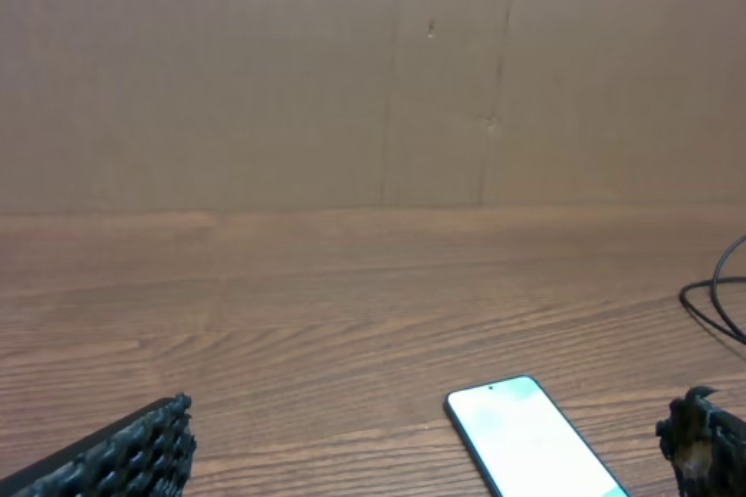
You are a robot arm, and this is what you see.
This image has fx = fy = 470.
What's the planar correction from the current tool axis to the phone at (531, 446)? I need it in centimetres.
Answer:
7.7 centimetres to the right; 17.2 centimetres down
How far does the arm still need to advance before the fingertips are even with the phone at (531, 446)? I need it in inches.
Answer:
5.9 inches
